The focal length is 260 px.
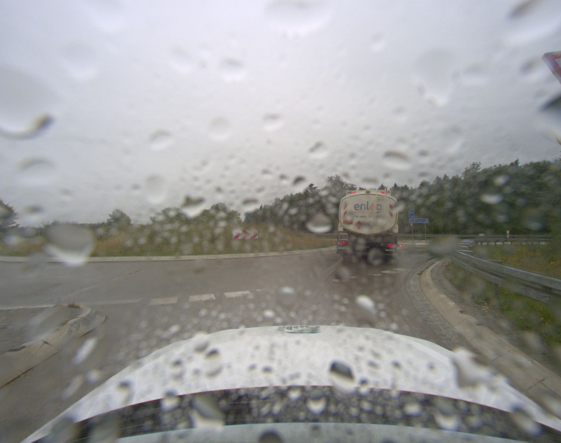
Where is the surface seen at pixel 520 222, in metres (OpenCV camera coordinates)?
(36.83, 0.11, 38.20)

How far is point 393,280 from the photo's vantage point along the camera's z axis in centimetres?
711

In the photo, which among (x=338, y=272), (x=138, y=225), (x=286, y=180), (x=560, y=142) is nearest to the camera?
(x=560, y=142)

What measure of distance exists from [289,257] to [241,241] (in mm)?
3029

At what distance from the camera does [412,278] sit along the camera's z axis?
293 inches

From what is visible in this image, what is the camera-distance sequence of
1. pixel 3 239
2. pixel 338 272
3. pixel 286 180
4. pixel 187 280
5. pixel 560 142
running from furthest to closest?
pixel 3 239 > pixel 286 180 > pixel 187 280 > pixel 338 272 > pixel 560 142

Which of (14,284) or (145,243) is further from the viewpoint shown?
(145,243)

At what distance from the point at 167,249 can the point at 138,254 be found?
1360 mm

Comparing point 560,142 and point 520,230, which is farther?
point 520,230

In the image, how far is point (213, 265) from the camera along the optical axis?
1509cm

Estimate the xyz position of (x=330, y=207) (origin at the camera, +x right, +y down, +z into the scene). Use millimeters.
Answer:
(2162, -582, 11221)

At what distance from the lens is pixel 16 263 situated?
12.0 metres

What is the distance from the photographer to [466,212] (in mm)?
39019

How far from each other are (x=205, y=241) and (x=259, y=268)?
11.4 feet

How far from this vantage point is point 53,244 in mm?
17076

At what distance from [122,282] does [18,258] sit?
8.93 m

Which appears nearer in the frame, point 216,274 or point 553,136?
point 553,136

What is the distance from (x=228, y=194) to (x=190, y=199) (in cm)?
212

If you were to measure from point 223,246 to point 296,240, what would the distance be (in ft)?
18.1

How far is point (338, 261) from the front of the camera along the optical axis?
10854mm

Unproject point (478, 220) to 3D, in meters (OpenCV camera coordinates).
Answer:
(31.54, -0.21, 40.05)

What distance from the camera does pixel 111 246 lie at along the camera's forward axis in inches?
567

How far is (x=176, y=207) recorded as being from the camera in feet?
72.3
